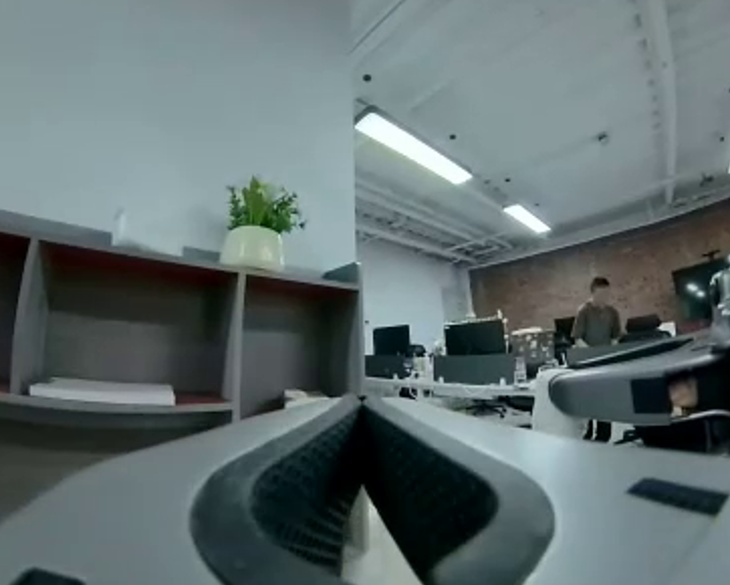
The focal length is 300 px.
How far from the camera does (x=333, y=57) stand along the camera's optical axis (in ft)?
2.817

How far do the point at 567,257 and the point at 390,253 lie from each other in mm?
2794

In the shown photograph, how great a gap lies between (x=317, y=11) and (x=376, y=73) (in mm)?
987

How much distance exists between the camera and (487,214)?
3.936 m

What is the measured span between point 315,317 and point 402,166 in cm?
253.3

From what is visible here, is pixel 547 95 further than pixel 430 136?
No

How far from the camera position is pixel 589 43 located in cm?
132.5

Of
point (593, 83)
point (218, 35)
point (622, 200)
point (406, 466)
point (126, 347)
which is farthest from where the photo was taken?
point (622, 200)

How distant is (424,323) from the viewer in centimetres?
470.8

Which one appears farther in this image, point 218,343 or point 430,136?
point 430,136

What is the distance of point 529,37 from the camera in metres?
1.364

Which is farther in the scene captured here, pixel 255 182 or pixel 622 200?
pixel 622 200

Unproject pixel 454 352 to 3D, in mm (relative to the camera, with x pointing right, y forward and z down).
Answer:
(805, 2698, 544)

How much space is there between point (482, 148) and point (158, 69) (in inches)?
107.54

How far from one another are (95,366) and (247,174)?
47.2 cm

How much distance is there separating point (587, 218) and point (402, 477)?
5268mm

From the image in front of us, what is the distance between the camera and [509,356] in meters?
2.243

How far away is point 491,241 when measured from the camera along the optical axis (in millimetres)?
4582

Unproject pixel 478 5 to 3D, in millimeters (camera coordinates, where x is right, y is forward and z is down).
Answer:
(657, 1191, -1558)

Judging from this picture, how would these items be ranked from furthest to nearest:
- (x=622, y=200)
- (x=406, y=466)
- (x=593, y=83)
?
(x=622, y=200) → (x=593, y=83) → (x=406, y=466)

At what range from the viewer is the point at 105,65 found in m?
0.390

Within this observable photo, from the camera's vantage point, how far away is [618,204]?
141.17 inches

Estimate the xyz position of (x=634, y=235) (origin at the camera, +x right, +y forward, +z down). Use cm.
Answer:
(391.6, 356.4, -71.8)
